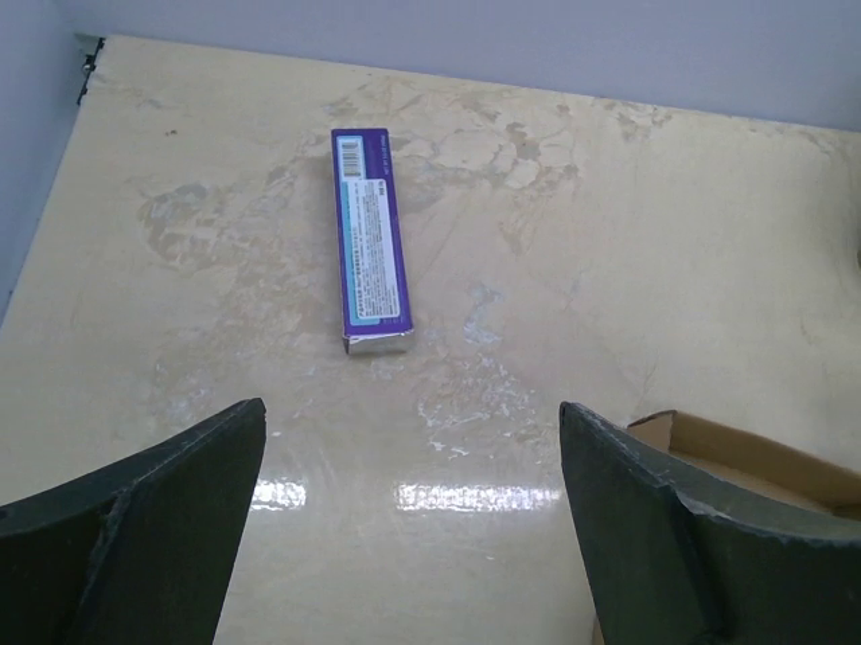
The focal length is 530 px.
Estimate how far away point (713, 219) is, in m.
0.511
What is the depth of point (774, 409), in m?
0.438
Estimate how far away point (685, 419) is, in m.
0.360
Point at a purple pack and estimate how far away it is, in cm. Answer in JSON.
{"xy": [374, 298], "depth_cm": 37.6}
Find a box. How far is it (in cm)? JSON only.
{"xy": [758, 464], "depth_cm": 38.8}
